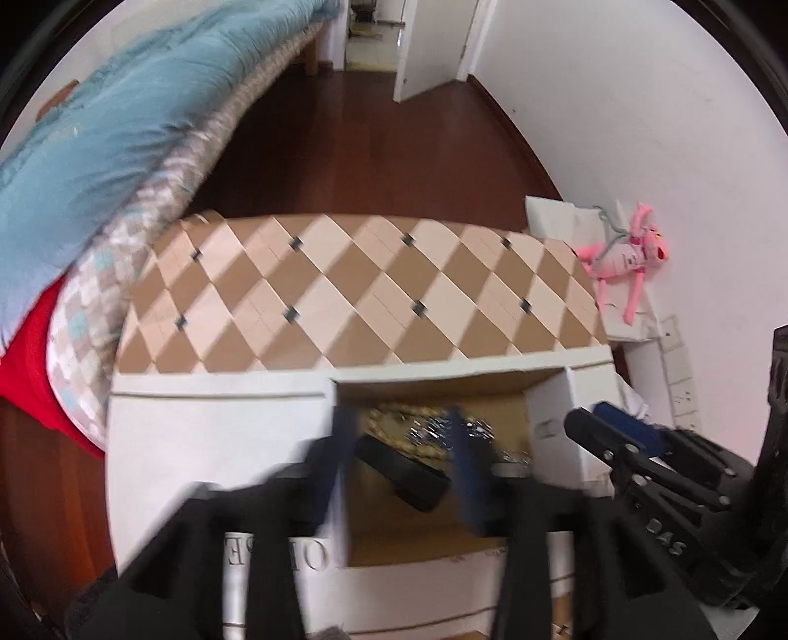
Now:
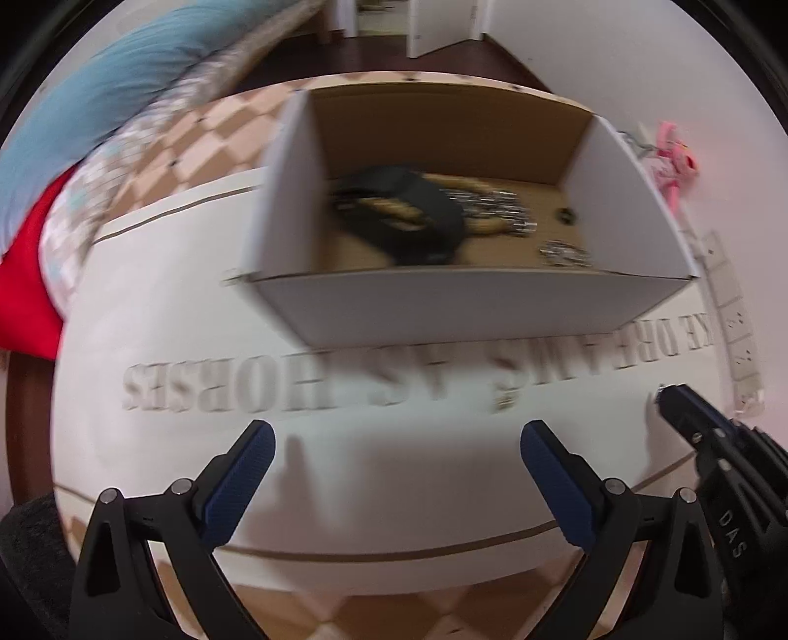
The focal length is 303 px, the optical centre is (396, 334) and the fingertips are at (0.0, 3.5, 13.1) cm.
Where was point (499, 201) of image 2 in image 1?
[474, 425]
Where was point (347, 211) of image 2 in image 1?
[360, 449]
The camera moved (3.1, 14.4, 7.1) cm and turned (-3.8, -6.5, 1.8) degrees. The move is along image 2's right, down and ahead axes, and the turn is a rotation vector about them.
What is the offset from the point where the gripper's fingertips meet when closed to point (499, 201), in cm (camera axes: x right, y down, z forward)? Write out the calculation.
In image 1: (474, 425)
Lens distortion: too large to triangulate
Depth by eye ≈ 16.7 cm
Right of the camera ≈ 6.4 cm
Down from the camera ≈ -8.3 cm
Offset = (right, down, depth) − fingertips = (6.4, -8.3, 16.7) − (0.0, 3.5, 13.1) = (6.4, -11.8, 3.6) cm
Would the fingertips close on that exact spot? no
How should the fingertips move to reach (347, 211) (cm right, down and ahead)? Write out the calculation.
In image 1: (360, 449)
Lens distortion: too large to triangulate
Depth by eye ≈ 14.5 cm
Right of the camera ≈ -2.5 cm
Down from the camera ≈ -6.3 cm
Offset = (right, down, depth) − fingertips = (-2.5, -6.3, 14.5) − (0.0, 3.5, 13.1) = (-2.5, -9.8, 1.4) cm
Would the fingertips close on that exact spot? no
